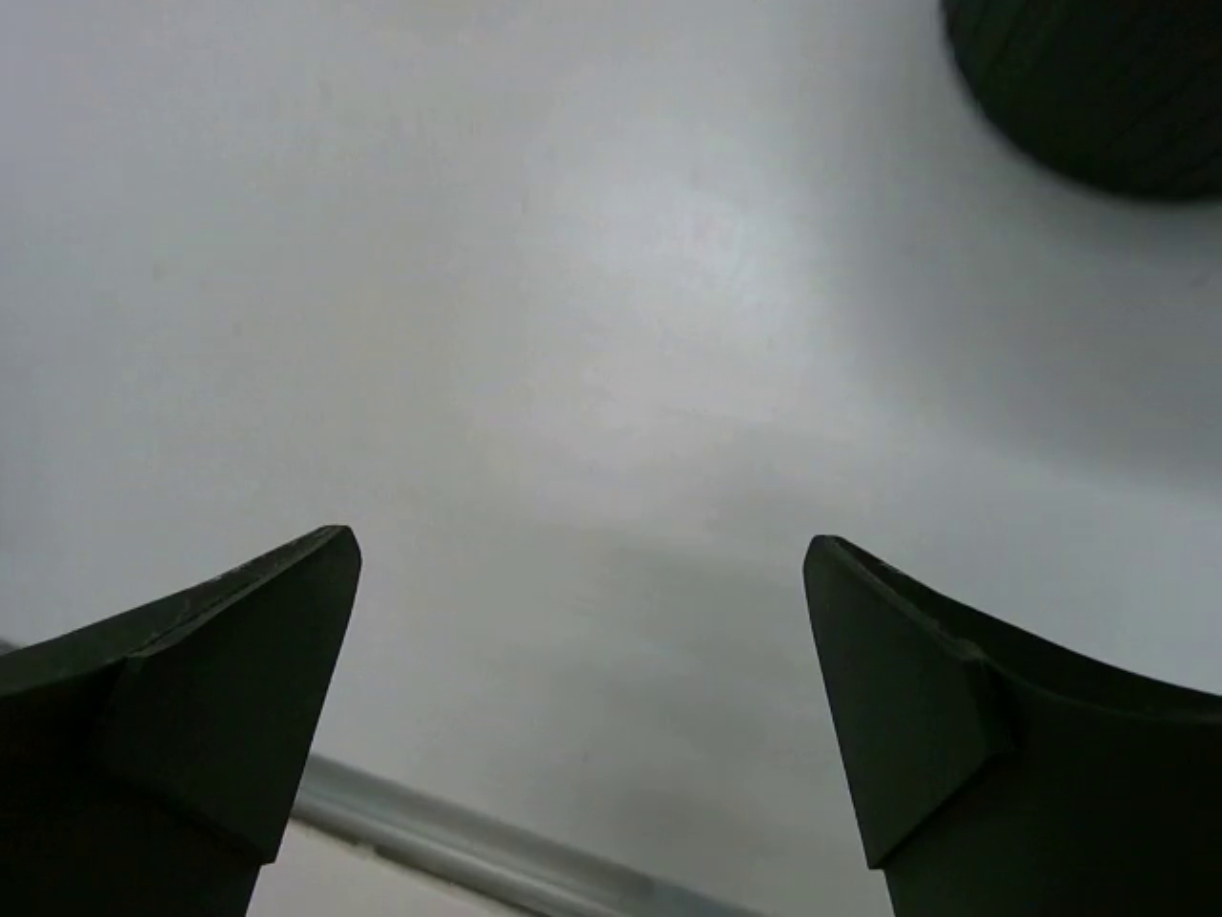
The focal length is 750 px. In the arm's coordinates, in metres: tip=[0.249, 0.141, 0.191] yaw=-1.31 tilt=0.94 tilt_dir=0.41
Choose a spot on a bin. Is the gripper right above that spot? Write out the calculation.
Bin: pixel (1098, 86)
Going straight down, the gripper lands at: (678, 525)
Gap right in the image ≈ 0.145 m
Gap up in the image ≈ 0.149 m
Image right, in the arm's axes = (cos(yaw), sin(yaw)) = (cos(-1.31), sin(-1.31)) = (0.258, -0.966)
Image up, in the arm's axes = (-sin(yaw), cos(yaw)) = (0.966, 0.258)
Move = gap right × image right + gap up × image up = 0.145 × (0.258, -0.966) + 0.149 × (0.966, 0.258) = (0.181, -0.102) m
Target = tip + move = (0.249, 0.141) + (0.181, -0.102) = (0.430, 0.039) m
Length of the move = √(0.181² + (-0.102)²) = 0.208 m
Lined up (within 0.02 m)? 0.208 ≥ 0.02, so no
